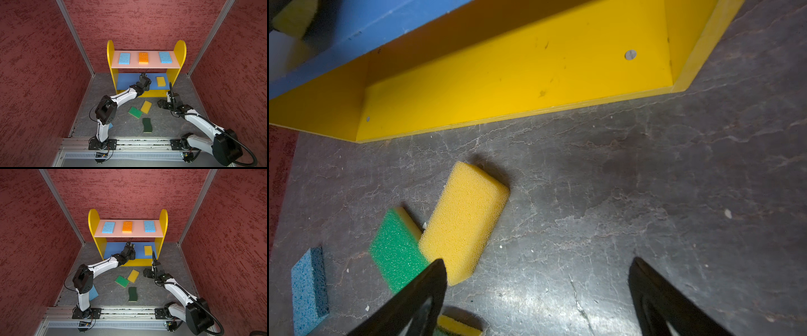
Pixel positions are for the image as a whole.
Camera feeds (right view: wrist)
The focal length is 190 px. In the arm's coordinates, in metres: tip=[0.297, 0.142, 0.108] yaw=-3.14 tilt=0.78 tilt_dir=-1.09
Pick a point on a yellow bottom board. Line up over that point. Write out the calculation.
Yellow bottom board: at (516, 82)
Spot straight below the gripper: (578, 242)
Offset right in the picture ≈ -0.062 m
Offset up in the picture ≈ 0.165 m
Picture right, in the arm's axes = (cos(yaw), sin(yaw)) = (cos(-3.14), sin(-3.14)) = (-1.000, -0.002)
Picture up, in the arm's axes = (-sin(yaw), cos(yaw)) = (0.002, -1.000)
Move = offset right * picture right + offset up * picture up = -0.062 * (-1.000, -0.002) + 0.165 * (0.002, -1.000) = (0.062, -0.165) m
Goal = tip + move = (0.297, 0.142) + (0.062, -0.165) = (0.359, -0.023) m
Distance to move = sqrt(0.062^2 + (-0.165)^2) = 0.176 m
Lined up to begin with (within 0.02 m)? 0.176 >= 0.02, so no
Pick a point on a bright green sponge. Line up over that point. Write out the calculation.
Bright green sponge: at (397, 249)
Spot straight below the gripper: (578, 242)
Offset right in the picture ≈ -0.233 m
Offset up in the picture ≈ -0.024 m
Picture right, in the arm's axes = (cos(yaw), sin(yaw)) = (cos(-3.14), sin(-3.14)) = (-1.000, -0.002)
Picture up, in the arm's axes = (-sin(yaw), cos(yaw)) = (0.002, -1.000)
Move = offset right * picture right + offset up * picture up = -0.233 * (-1.000, -0.002) + (-0.024) * (0.002, -1.000) = (0.233, 0.024) m
Goal = tip + move = (0.297, 0.142) + (0.233, 0.024) = (0.530, 0.166) m
Distance to move = sqrt(0.233^2 + 0.024^2) = 0.234 m
Lined up to begin with (within 0.02 m)? 0.234 >= 0.02, so no
